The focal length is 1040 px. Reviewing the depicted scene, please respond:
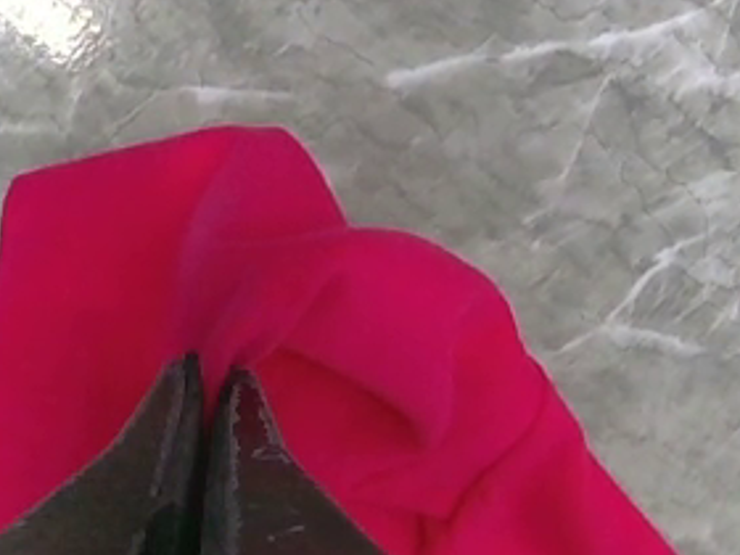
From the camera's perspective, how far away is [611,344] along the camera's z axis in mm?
265

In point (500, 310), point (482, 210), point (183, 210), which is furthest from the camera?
point (482, 210)

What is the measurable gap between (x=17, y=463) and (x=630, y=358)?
0.15 metres

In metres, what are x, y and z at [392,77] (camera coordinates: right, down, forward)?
(0.005, -0.045, 0.234)

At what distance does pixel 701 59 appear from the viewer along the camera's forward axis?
26.1cm

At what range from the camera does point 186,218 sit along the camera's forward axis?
0.669ft

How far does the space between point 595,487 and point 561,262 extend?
0.06 meters

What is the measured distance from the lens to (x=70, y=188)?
0.21m

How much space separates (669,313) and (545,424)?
0.05 meters

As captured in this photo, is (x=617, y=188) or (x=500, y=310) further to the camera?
(x=617, y=188)

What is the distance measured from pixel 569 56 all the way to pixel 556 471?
0.320 feet

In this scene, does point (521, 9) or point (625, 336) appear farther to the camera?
point (625, 336)

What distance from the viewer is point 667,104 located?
10.22 inches

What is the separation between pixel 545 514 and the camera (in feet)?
0.82

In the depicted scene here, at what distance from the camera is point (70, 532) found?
0.08 metres

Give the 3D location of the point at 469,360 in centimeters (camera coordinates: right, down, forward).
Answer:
(2.0, 1.8, 22.3)

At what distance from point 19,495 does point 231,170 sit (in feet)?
0.27

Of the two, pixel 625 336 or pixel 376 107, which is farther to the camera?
pixel 625 336

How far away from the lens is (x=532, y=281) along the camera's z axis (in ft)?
0.84

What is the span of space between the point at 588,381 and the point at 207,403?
6.04 inches

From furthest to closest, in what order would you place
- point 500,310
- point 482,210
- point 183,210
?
point 482,210, point 500,310, point 183,210

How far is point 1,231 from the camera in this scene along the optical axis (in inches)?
8.25

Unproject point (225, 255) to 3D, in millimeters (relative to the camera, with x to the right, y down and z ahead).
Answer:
(-29, -4, 204)
